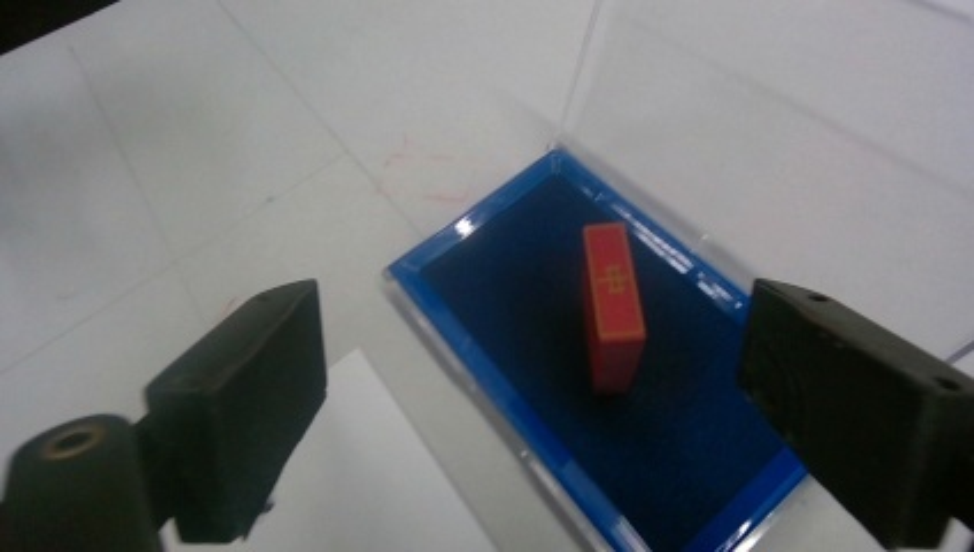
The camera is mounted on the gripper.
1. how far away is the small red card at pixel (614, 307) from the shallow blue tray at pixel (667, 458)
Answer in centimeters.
5.1 centimeters.
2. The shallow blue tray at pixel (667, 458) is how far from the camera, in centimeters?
13.7 centimeters.
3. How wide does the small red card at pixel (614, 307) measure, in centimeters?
1.2 centimeters.
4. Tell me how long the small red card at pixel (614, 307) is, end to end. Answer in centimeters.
4.7 centimeters.
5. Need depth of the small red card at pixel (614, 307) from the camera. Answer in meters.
0.118 meters.
